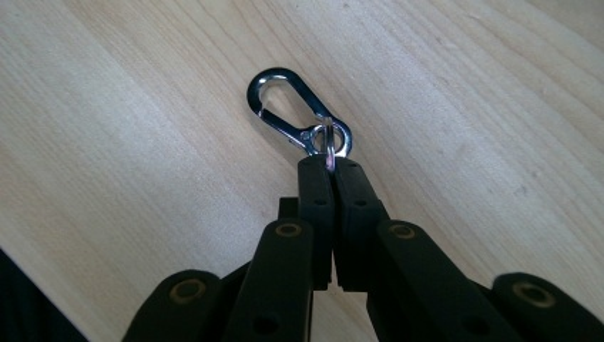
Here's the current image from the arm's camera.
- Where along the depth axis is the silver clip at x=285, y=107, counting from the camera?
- Roughly 13 centimeters.
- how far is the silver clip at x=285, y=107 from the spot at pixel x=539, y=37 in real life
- Roughly 11 centimeters.
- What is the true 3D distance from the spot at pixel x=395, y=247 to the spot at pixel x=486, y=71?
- Roughly 10 centimeters.
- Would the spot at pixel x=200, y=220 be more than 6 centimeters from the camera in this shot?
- Yep.
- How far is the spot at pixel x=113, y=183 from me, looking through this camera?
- Roughly 13 centimeters.
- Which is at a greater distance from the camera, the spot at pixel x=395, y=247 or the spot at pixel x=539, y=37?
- The spot at pixel x=539, y=37.
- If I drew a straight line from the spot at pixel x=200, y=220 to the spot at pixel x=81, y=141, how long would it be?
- Roughly 6 centimeters.
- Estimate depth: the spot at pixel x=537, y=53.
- Roughly 12 centimeters.
